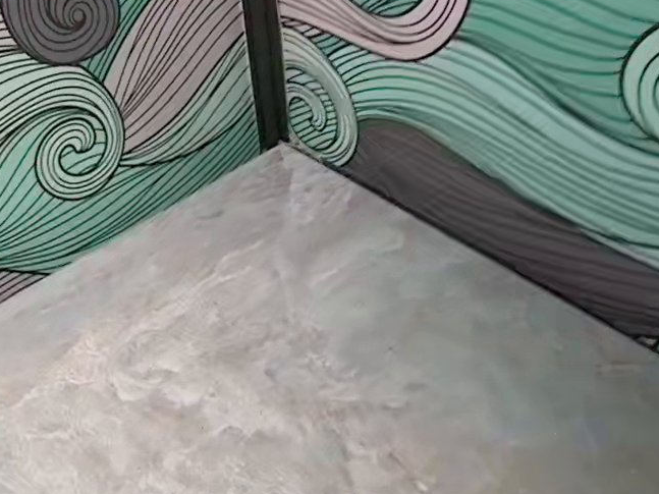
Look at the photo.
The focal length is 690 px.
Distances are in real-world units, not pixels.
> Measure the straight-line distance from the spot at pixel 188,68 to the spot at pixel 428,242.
31.6 cm.
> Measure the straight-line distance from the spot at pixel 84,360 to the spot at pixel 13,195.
20.2 cm.
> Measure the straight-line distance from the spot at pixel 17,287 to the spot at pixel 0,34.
28.9 cm.
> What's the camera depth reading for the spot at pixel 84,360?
62.5 cm.
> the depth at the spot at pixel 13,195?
69.8 cm.
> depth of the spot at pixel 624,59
57.0 cm.
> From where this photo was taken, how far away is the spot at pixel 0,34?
60.9 cm.
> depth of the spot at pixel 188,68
79.1 cm.
